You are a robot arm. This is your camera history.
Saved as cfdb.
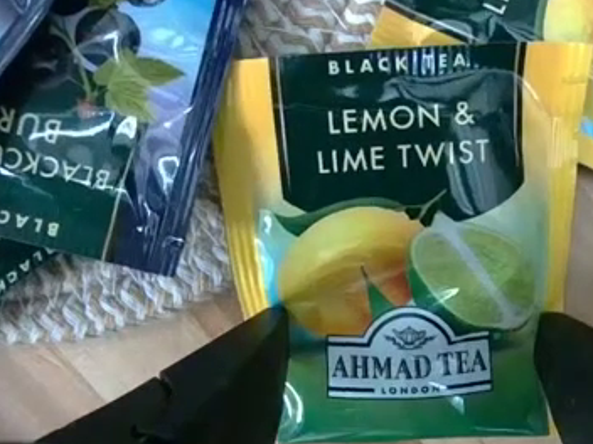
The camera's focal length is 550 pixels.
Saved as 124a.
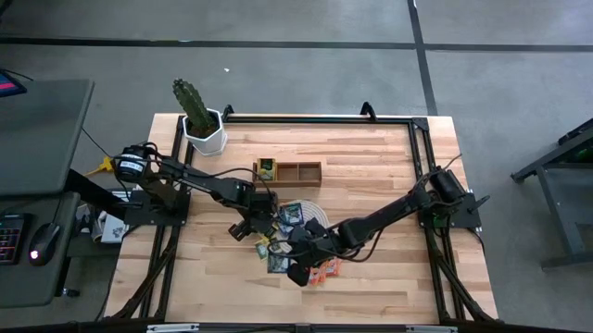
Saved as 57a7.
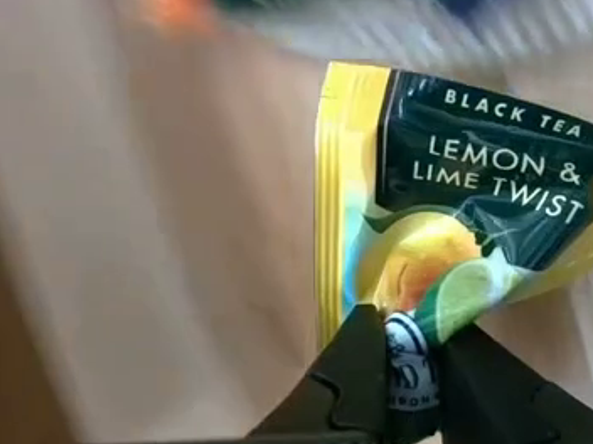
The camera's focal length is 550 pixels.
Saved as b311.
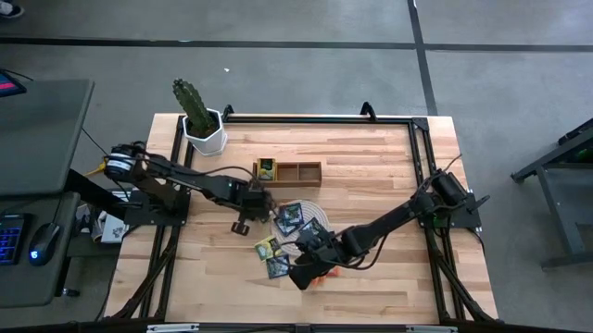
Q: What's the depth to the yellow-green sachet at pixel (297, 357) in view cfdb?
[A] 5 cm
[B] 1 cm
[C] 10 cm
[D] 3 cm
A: C
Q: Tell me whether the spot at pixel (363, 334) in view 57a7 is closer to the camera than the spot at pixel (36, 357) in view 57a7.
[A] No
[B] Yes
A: B
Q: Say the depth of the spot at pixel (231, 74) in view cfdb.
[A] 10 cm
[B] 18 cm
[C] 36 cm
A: A
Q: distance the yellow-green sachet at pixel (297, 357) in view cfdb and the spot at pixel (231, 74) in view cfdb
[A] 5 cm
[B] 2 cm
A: A
